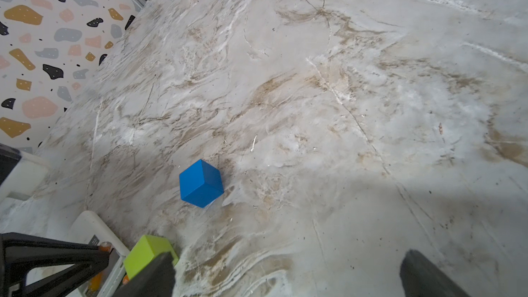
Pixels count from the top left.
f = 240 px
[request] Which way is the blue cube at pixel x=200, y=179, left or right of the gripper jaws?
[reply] From the hand's current position, the blue cube at pixel x=200, y=179 is to the left.
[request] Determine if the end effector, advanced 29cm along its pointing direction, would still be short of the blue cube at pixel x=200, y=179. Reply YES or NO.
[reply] NO
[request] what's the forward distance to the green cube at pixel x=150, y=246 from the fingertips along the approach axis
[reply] The green cube at pixel x=150, y=246 lies ahead of the gripper tips, along the gripper axis, by 9.3cm.
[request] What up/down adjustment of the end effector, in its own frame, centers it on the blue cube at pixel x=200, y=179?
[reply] The TCP, moving up or down in the gripper frame to center on the blue cube at pixel x=200, y=179, needs to go 6.1cm down.
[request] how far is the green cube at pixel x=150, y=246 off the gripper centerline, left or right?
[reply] Lining my fingers up with the green cube at pixel x=150, y=246 takes a sideways move of 12.6cm left.
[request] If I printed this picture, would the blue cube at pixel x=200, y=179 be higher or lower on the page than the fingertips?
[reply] In the picture, the blue cube at pixel x=200, y=179 appears higher than the fingertips.
